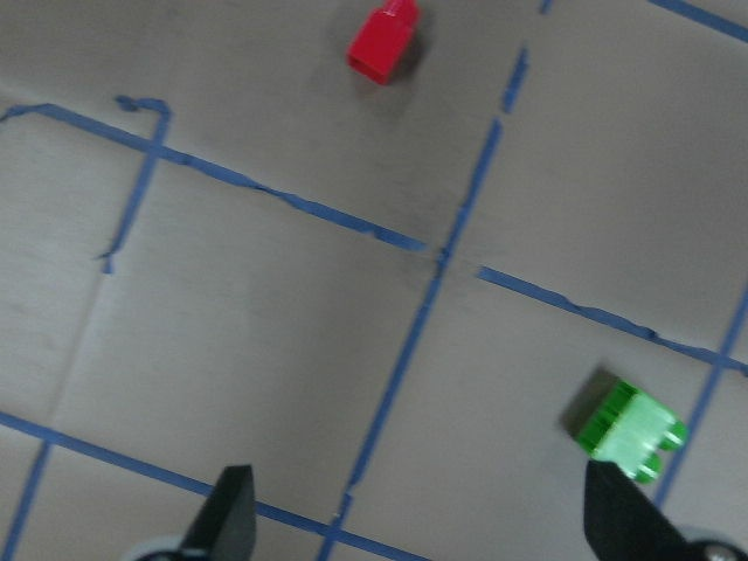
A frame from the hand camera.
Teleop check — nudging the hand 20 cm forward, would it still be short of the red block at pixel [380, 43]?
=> yes
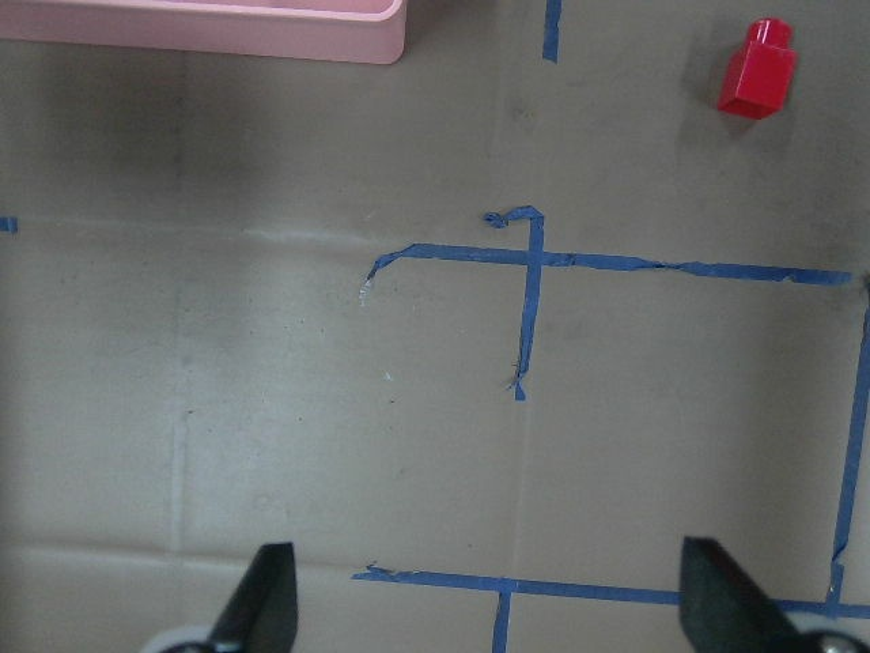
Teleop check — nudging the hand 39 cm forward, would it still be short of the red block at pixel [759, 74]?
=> no
